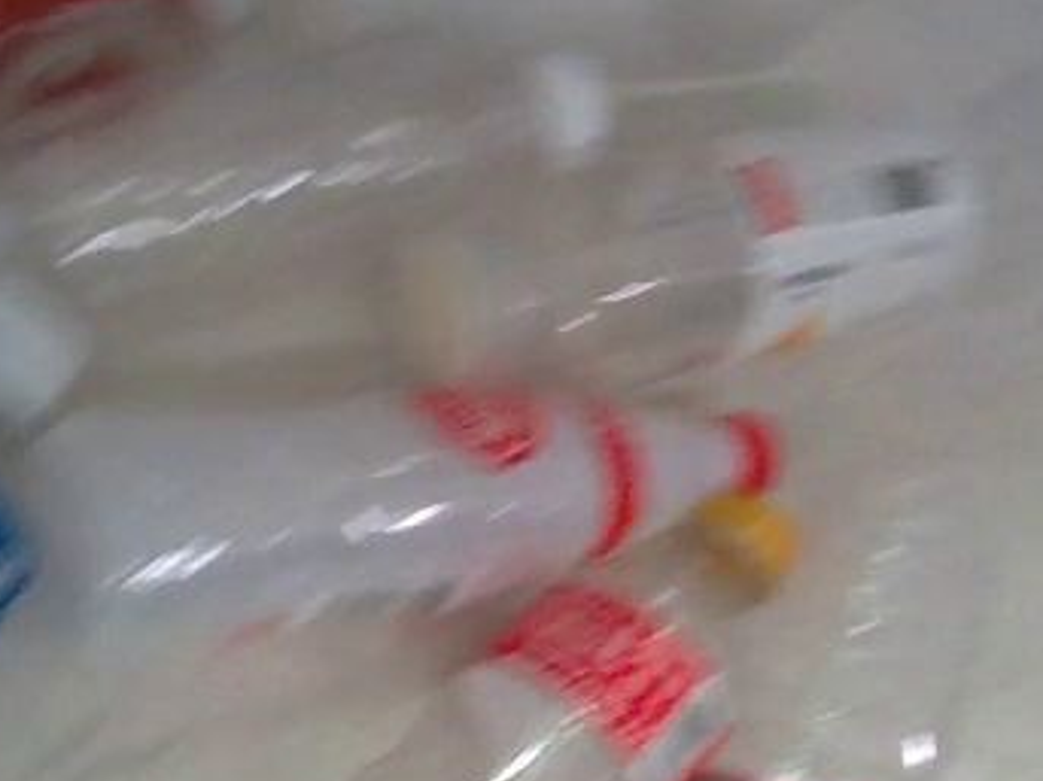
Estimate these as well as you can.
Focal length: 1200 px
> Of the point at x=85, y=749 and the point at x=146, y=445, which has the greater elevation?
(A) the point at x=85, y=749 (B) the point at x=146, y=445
(B) the point at x=146, y=445
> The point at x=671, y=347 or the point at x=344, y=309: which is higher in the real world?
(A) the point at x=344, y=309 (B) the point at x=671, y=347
(B) the point at x=671, y=347
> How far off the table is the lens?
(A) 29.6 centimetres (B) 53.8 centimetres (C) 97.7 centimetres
(A) 29.6 centimetres
